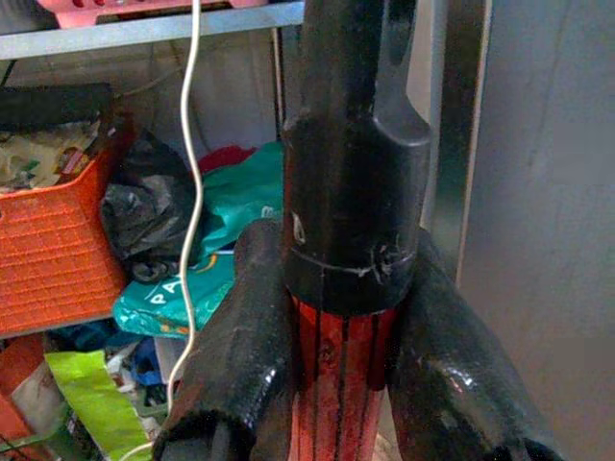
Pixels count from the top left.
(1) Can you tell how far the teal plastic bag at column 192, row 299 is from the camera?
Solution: 52.7 cm
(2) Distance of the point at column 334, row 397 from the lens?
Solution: 7.5 cm
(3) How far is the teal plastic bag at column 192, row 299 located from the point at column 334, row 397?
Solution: 48.4 cm
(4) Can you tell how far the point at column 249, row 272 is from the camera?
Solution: 7.3 cm
